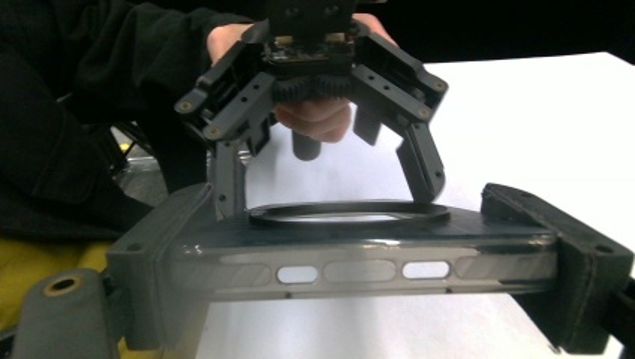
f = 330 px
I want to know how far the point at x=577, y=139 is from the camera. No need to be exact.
Roughly 0.33 m.
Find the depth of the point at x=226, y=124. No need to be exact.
Roughly 0.15 m.
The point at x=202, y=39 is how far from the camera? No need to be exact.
Roughly 0.31 m.
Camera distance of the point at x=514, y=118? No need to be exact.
Roughly 0.37 m.
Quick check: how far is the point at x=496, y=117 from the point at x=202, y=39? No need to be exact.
Roughly 0.33 m.
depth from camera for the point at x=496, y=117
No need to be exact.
Roughly 0.38 m.
